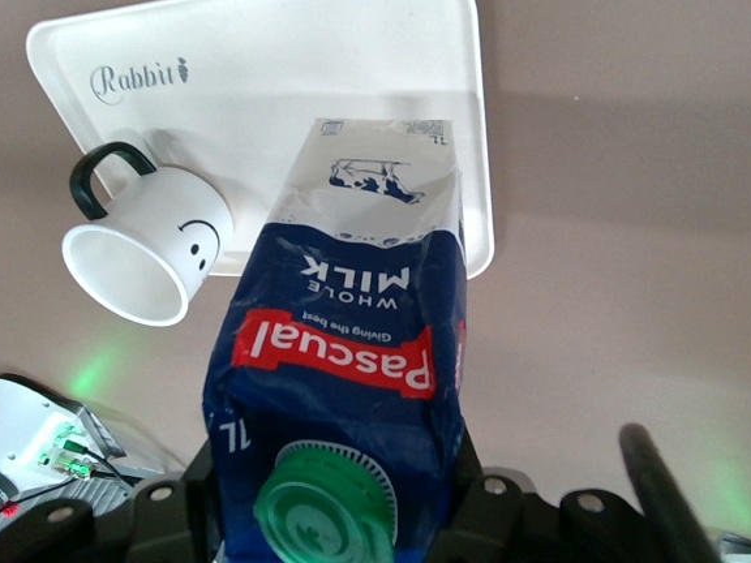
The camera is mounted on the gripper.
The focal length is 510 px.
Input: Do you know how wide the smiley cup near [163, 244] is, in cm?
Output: 10.1 centimetres.
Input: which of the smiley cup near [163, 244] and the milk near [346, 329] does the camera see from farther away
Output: The smiley cup.
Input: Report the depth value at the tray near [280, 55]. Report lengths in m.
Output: 0.309 metres.
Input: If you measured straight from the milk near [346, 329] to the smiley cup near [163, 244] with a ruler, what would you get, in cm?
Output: 23.8 centimetres.
